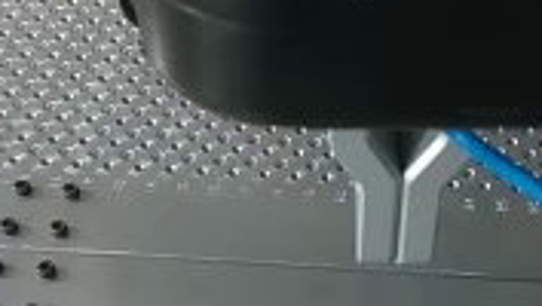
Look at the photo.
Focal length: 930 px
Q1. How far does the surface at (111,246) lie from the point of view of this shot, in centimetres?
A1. About 55.5 cm.

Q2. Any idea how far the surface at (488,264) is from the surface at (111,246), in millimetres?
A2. 223 mm

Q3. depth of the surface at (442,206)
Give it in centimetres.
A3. 57.2 cm from the camera.

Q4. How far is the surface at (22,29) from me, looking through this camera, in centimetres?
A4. I'd say 69.3 cm.

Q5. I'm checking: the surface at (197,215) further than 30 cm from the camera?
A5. Yes.

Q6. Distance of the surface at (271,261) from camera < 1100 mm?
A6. Yes.

